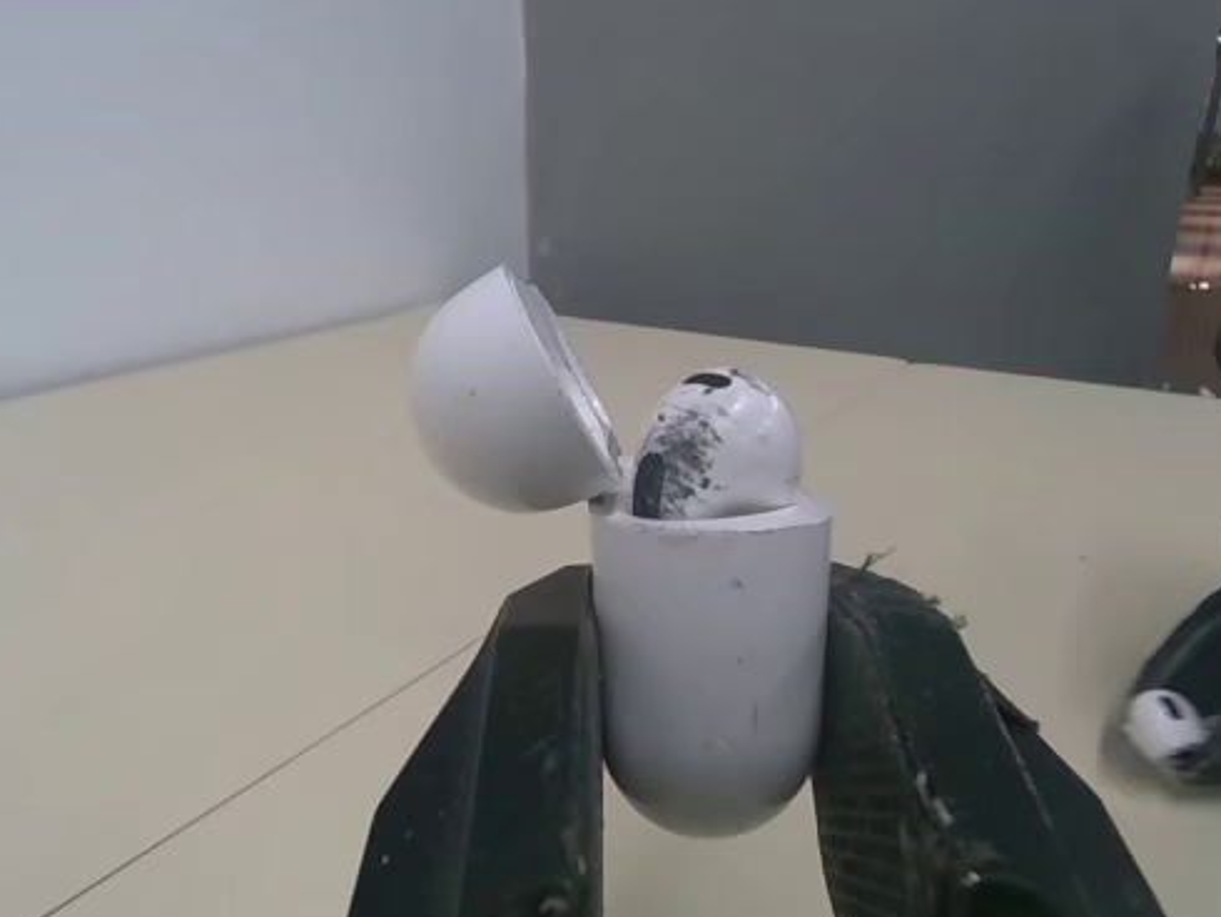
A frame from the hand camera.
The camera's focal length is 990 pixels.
How far from the camera would you say the case is?
Options: 3.7 cm | 1.8 cm | 7.5 cm | 0.9 cm

7.5 cm

Any idea how wide the earbud is?

1.7 cm.

how far away is the earbud from the camera in this shot
Options: 34.0 cm | 22.9 cm

22.9 cm

